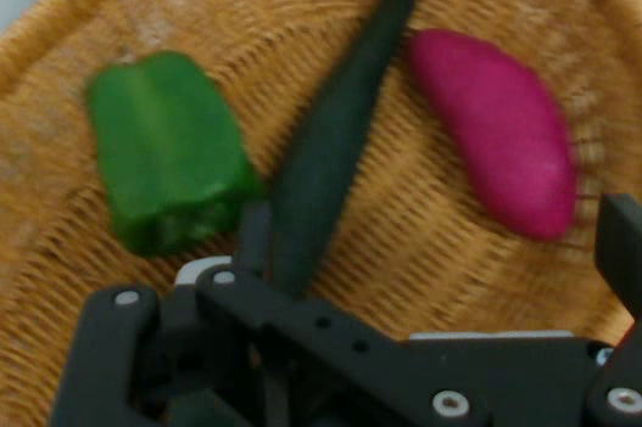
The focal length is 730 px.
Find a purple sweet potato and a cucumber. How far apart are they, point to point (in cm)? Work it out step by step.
Purple sweet potato: at (495, 129), depth ≈ 30.2 cm
Cucumber: at (330, 147), depth ≈ 31.4 cm
Difference in the image plane ≈ 6.7 cm
Depth difference = 31.4 − 30.2 = 1.2 cm
Straight-line distance = √(difference in the image plane² + depth difference²) = √(6.7² + 1.2²) = 6.8 cm
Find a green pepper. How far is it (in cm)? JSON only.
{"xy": [165, 147], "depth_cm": 29.0}
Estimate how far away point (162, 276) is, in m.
0.336
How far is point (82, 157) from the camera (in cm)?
35.0
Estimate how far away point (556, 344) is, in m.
0.114
